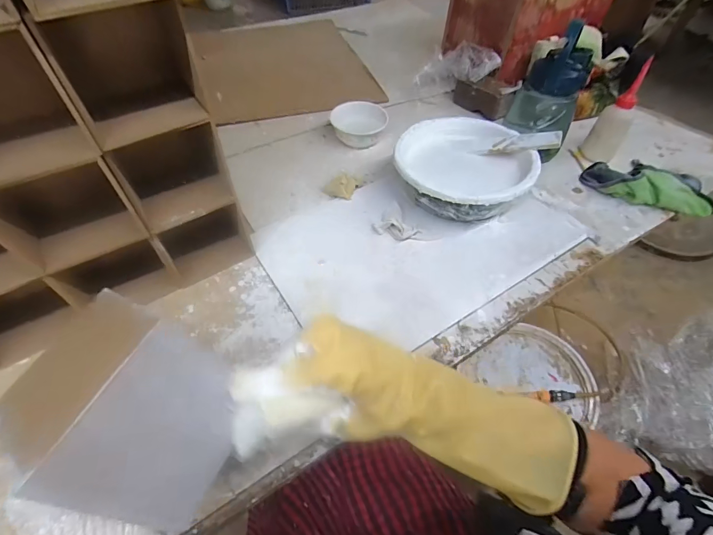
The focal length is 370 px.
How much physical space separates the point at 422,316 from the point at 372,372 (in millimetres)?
235

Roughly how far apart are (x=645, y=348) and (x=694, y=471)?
13.03 inches

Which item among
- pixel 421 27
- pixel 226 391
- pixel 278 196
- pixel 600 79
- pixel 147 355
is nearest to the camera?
pixel 147 355

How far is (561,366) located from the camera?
2.815 feet

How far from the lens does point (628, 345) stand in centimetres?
110.7

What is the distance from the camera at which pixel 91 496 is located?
211 mm

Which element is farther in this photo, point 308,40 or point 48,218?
point 308,40

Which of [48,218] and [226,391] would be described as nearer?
[226,391]

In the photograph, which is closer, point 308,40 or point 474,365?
point 474,365

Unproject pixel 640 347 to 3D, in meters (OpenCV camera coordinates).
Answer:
(0.847, 0.237, 1.108)

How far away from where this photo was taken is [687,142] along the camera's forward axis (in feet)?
2.501

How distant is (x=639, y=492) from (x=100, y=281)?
65.2 centimetres

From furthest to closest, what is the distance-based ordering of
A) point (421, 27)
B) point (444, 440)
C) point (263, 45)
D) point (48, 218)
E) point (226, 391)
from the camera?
point (421, 27) → point (263, 45) → point (48, 218) → point (444, 440) → point (226, 391)

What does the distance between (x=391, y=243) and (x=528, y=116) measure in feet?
1.174

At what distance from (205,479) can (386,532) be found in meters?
0.239

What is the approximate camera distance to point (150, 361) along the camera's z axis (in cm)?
22.7

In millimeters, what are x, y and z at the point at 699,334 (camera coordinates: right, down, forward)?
(1101, 216, 1192)

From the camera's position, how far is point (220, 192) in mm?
482

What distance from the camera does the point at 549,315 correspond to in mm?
1137

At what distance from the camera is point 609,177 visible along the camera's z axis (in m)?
0.654

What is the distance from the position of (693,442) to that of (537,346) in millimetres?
489

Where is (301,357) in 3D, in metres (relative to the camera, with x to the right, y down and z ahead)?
(-0.040, 0.065, 0.269)

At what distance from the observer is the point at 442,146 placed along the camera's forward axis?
0.627 metres
